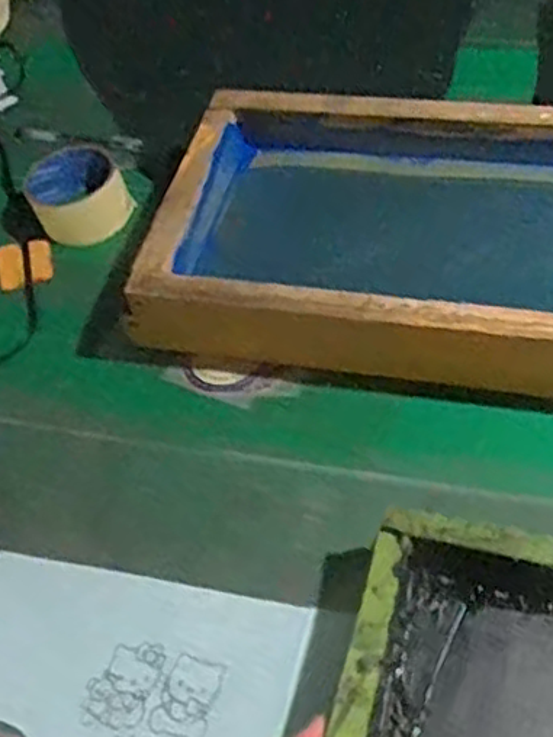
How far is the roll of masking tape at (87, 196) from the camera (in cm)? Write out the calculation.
Opposite edges: (52, 152), (104, 242)
True size ≈ 9.7 cm
Apparent size = sqrt((104 - 52)^2 + (242 - 152)^2) = 104 px
Focal length ≈ 850 px
Distance from the camera = focal length * true size / apparent size = 850 * 9.7 / 104 = 79.3 cm
